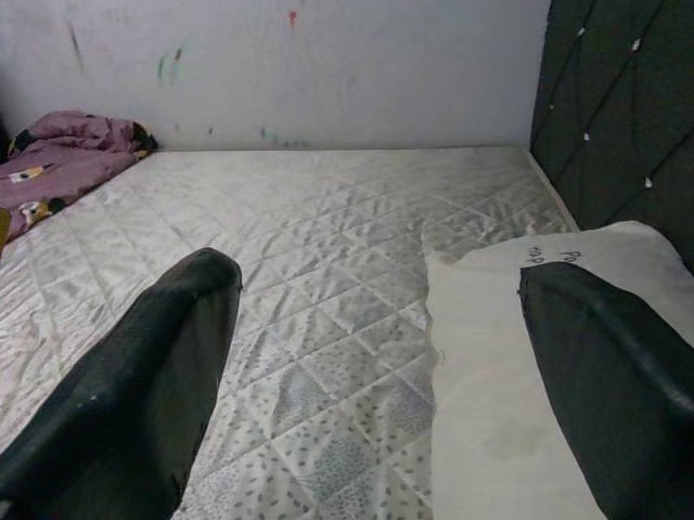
1. Where in the image can you see a pillow? It may not be in the frame, in which case answer 'absent'.
[522, 359]
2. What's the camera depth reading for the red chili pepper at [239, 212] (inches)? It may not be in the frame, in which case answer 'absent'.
absent
